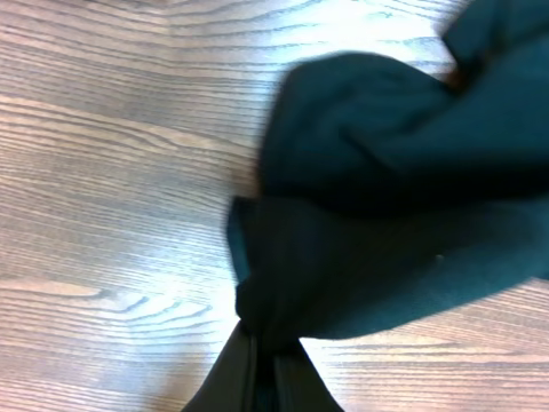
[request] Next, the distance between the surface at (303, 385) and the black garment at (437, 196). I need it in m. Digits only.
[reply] 0.317
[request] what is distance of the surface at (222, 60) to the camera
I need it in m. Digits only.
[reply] 0.290
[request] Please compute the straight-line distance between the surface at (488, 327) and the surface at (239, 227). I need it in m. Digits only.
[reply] 0.285
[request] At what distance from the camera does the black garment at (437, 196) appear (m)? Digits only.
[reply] 0.342
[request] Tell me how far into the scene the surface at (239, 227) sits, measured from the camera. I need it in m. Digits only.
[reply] 0.332
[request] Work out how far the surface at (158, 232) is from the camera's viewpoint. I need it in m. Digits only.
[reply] 0.333
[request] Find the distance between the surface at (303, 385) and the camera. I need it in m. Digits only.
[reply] 0.062
